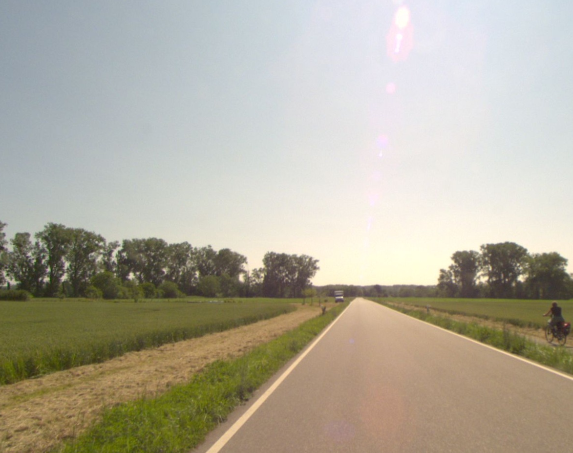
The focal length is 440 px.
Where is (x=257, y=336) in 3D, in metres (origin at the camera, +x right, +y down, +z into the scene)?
(-1.27, 5.49, 22.14)

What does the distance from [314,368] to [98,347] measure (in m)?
7.77

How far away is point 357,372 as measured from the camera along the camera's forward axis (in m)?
9.08

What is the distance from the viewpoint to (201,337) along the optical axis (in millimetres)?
23112

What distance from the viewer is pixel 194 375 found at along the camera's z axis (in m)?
10.9

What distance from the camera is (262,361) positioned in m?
9.82

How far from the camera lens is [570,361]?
347 inches

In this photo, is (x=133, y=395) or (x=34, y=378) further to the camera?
(x=34, y=378)

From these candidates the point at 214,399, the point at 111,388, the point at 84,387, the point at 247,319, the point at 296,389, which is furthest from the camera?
the point at 247,319

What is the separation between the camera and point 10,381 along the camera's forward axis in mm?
10933

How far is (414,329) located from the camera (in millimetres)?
20212

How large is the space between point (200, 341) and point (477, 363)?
45.0 ft

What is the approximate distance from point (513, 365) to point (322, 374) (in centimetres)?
478

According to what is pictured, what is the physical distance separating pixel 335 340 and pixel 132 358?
693 centimetres

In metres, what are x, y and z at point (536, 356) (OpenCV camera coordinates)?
(6.34, 3.21, 10.00)

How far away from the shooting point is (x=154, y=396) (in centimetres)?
866

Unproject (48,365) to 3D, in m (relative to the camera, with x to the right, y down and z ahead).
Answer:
(-6.02, 3.67, 12.27)

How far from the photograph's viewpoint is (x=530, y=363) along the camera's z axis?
9.87m

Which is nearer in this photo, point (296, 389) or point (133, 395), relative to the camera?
point (296, 389)

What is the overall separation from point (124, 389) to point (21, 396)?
2.15 m

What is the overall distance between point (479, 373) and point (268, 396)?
4.59 m

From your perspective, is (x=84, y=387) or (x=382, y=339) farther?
(x=382, y=339)

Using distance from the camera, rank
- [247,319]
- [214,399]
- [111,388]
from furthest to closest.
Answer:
[247,319]
[111,388]
[214,399]
